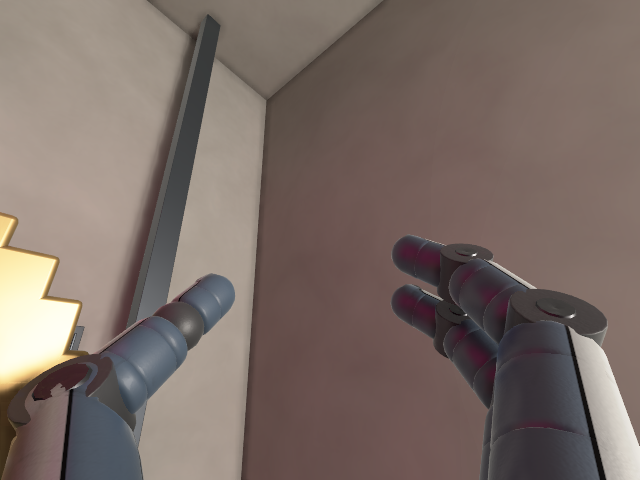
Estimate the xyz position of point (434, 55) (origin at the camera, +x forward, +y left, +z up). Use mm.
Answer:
(1063, -412, 665)

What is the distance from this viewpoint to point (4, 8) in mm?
902

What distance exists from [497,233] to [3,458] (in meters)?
0.85

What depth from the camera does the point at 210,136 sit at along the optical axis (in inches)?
54.72

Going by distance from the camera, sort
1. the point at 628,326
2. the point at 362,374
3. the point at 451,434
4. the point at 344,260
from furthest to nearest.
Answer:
the point at 344,260 → the point at 362,374 → the point at 451,434 → the point at 628,326

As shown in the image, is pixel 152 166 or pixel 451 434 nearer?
pixel 451 434

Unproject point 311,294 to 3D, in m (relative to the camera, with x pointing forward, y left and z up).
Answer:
(1.081, 0.031, -0.200)

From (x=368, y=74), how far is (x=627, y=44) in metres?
0.81

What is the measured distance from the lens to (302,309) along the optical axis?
1087 millimetres

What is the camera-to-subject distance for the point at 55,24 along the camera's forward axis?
1.00 metres

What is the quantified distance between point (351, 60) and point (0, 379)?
1593mm

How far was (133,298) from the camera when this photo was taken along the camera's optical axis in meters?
0.84

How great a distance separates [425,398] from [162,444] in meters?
0.77

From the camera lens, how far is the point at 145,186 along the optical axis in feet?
3.52

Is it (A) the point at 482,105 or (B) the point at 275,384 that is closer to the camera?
(A) the point at 482,105

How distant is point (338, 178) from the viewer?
1185mm

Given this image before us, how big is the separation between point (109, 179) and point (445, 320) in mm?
1179

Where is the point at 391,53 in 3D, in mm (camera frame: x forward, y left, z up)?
(1218, -295, 770)

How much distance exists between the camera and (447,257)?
96 mm

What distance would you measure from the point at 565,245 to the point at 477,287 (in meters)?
0.75

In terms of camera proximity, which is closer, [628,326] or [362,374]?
[628,326]

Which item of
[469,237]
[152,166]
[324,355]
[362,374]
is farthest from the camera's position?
[152,166]

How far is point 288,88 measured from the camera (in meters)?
1.70
